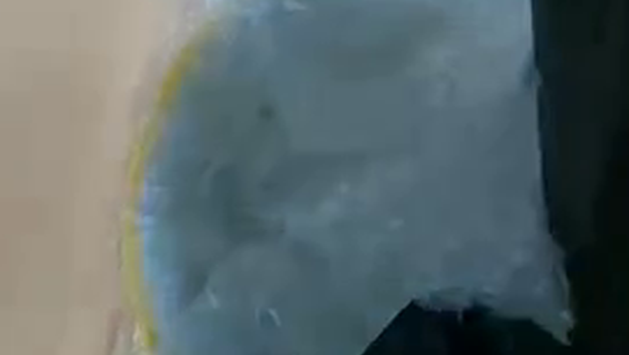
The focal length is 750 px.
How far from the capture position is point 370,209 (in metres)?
0.106

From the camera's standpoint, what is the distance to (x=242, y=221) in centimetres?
11.1

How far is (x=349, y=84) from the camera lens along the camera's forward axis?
114 millimetres

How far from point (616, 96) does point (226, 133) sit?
0.063 metres

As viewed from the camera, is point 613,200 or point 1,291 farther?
point 1,291

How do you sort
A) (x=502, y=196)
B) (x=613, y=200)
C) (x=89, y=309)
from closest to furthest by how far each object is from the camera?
(x=613, y=200) → (x=502, y=196) → (x=89, y=309)

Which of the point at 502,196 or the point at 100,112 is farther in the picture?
the point at 100,112

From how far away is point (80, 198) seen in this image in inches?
6.68

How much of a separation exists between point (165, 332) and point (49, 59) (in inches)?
3.55

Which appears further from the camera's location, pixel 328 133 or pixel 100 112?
pixel 100 112

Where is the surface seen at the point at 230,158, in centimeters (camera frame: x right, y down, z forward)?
(-1.2, -0.3, 11.4)

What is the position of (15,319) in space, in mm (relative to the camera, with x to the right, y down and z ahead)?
(-63, 30, 166)

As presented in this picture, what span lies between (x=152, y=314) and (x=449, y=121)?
51mm

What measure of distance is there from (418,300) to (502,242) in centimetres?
1.4

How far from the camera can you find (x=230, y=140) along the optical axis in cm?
11.4

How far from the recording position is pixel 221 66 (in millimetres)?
118

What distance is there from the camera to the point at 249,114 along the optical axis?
11.5 centimetres

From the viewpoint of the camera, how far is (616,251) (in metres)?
0.078

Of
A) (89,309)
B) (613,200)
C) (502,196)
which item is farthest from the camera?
(89,309)

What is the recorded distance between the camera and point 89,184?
0.170m

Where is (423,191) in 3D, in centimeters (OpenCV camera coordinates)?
(1.6, 0.2, 10.6)
